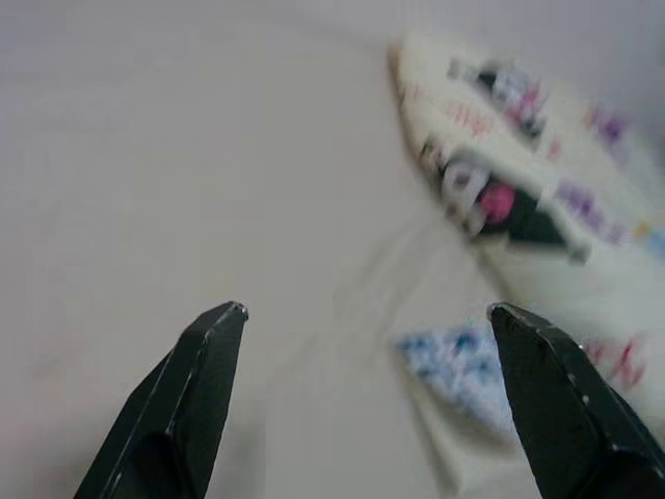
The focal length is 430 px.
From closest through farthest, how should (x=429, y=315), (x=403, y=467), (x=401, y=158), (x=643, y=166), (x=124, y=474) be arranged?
(x=124, y=474)
(x=403, y=467)
(x=429, y=315)
(x=401, y=158)
(x=643, y=166)

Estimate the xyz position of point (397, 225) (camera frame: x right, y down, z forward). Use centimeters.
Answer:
(8.5, -3.0, 57.4)

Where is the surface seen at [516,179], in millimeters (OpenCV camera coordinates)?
(244, -91, 563)

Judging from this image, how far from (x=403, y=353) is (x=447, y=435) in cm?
8.7

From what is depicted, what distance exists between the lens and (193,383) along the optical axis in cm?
7.7

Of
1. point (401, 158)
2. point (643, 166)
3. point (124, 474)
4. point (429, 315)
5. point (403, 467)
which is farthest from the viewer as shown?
point (643, 166)

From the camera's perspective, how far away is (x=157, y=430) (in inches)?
2.63

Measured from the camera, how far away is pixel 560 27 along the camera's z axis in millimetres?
861

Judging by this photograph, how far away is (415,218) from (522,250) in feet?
0.480

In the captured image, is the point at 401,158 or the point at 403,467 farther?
the point at 401,158

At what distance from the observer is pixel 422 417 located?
39.2 centimetres

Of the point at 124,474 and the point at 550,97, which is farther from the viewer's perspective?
the point at 550,97

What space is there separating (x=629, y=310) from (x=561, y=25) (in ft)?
2.192

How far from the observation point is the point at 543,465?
0.081m

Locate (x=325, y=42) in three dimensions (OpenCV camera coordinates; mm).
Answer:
(-19, -421, 862)

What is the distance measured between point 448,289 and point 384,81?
0.492 meters

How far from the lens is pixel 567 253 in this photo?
0.510 m

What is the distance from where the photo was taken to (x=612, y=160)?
0.846 metres

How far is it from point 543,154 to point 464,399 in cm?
54.9

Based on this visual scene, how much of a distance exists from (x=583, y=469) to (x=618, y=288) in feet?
1.652

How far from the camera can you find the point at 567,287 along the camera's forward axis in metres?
0.499

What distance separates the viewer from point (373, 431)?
0.368 metres

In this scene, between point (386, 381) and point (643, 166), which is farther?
point (643, 166)
